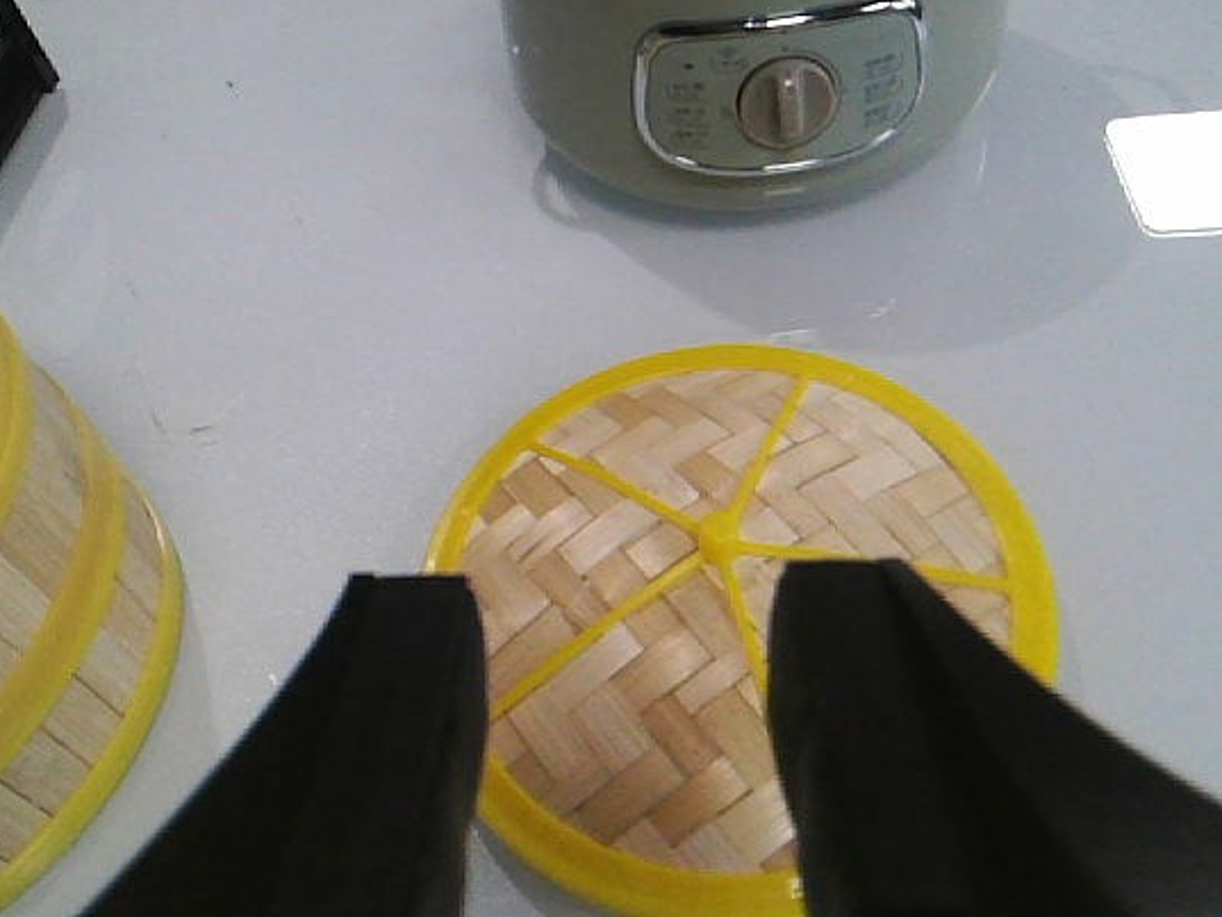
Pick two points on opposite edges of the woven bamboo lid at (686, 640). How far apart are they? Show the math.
True span ≈ 22.1 cm
Edges: (489, 824), (934, 410)
Span in pixels = √((934 - 489)² + (824 - 410)²) = 608 px
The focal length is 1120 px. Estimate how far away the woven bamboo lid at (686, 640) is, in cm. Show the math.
Depth = focal length · true span / span in pixels = 1120 · 22.1 / 608 = 40.7 cm
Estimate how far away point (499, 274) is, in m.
0.54
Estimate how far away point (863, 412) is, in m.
0.43
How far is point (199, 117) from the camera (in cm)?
66.0
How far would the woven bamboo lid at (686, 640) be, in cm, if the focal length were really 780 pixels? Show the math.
Depth = focal length · true span / span in pixels = 780 · 22.1 / 608 = 28.4 cm
